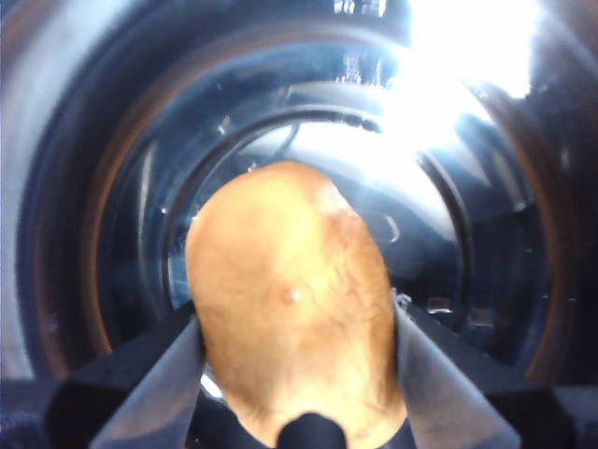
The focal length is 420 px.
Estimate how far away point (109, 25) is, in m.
0.128
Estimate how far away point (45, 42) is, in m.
0.121
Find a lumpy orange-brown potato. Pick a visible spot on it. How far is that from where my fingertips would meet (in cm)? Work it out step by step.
Where the fingertips would meet: pixel (306, 304), depth ≈ 13.4 cm
Lumpy orange-brown potato: pixel (287, 276), depth ≈ 10.1 cm
Forward = object depth − fingertip depth = 10.1 − 13.4 = -3.3 cm
Right of the fingertips ≈ -0.4 cm
Down from the fingertips ≈ -1.3 cm
Straight-line distance = √(forward² + right² + down²) = √((-3.3)² + (-0.4)² + (-1.3)²) = 3.6 cm
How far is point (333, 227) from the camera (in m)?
0.105
